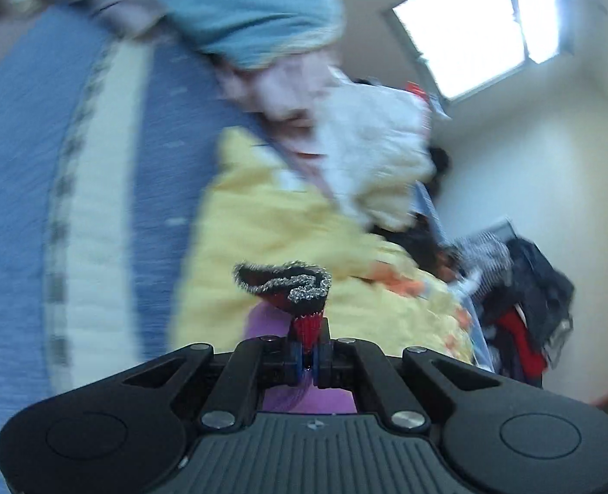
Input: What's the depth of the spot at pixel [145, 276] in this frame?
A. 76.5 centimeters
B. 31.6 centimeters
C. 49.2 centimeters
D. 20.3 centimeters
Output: D. 20.3 centimeters
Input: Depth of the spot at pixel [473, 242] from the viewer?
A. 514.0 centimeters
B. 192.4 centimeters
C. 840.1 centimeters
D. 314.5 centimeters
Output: B. 192.4 centimeters
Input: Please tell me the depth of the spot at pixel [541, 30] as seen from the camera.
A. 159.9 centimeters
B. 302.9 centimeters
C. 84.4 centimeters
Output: A. 159.9 centimeters
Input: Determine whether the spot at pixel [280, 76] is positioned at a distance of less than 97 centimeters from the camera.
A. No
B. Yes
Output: B. Yes
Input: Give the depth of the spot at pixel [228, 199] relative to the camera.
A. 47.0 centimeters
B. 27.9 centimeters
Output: B. 27.9 centimeters
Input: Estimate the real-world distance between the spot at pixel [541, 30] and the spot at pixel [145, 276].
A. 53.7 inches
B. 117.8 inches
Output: B. 117.8 inches
